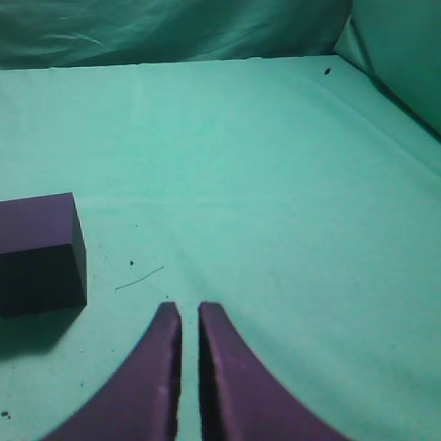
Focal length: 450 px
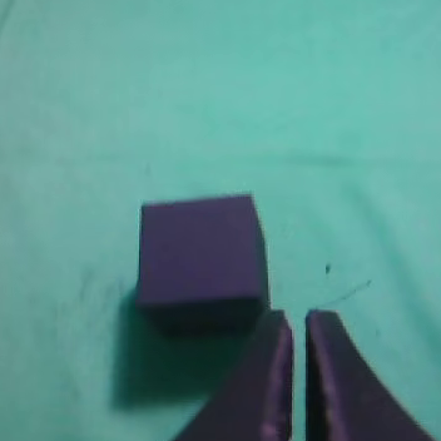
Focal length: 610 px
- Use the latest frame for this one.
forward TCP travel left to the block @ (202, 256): 6.1 inches
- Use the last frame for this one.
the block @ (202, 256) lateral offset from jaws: left 1.6 inches
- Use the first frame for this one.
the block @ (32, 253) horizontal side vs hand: left
